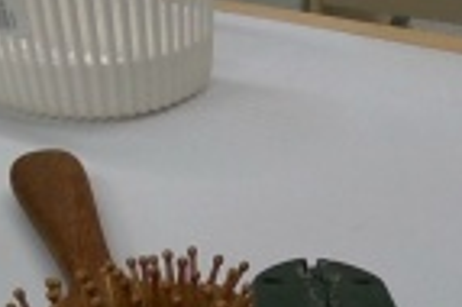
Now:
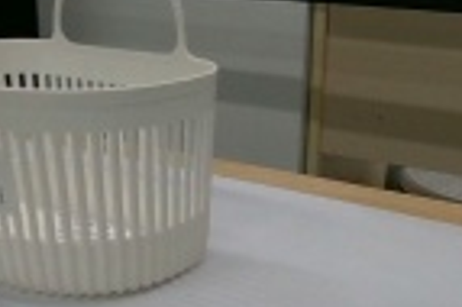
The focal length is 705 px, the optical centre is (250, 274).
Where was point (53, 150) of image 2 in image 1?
out of view
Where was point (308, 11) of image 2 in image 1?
out of view
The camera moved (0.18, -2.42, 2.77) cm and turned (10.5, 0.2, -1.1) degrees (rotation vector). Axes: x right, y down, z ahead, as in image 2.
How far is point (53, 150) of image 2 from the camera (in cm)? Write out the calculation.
Match in image 1: out of view, so can't triangulate
Depth by eye ≈ 29.8 cm
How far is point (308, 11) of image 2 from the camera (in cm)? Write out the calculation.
Match in image 1: out of view, so can't triangulate
Depth by eye ≈ 147.0 cm
